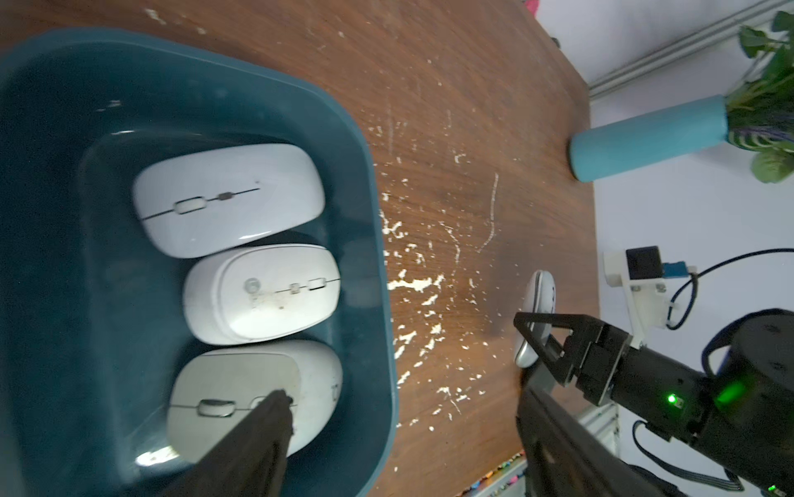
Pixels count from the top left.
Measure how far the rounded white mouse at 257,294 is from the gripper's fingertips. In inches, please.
Around 4.5 inches
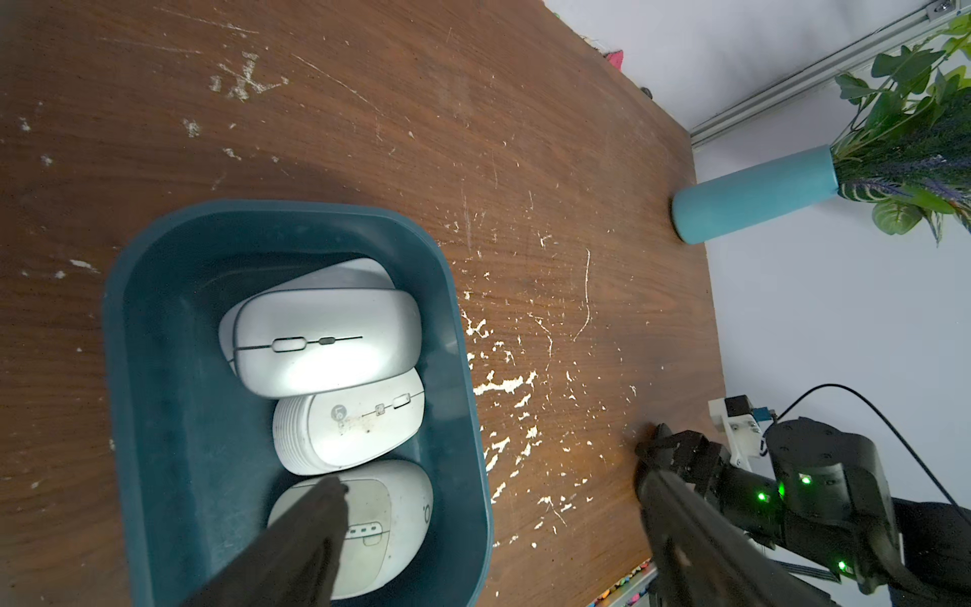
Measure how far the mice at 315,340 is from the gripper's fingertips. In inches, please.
Around 5.5 inches
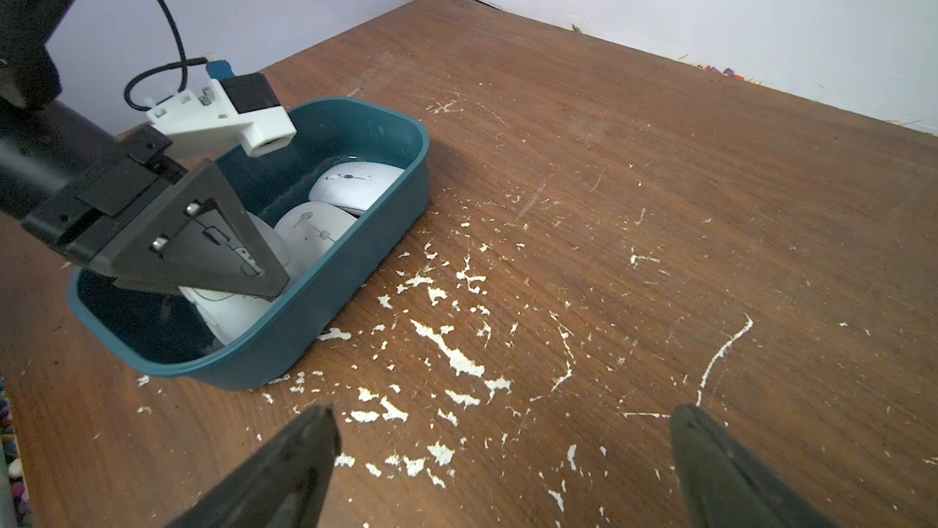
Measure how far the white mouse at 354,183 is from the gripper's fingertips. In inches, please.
Around 11.1 inches
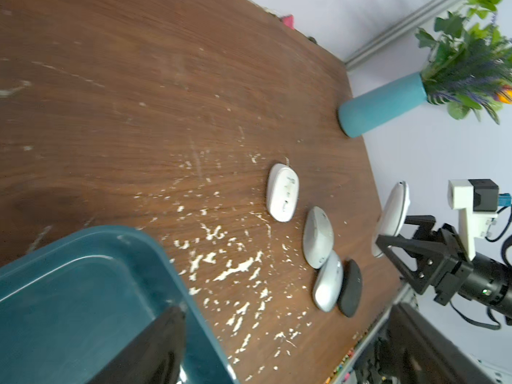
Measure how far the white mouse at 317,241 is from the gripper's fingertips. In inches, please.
Around 13.9 inches
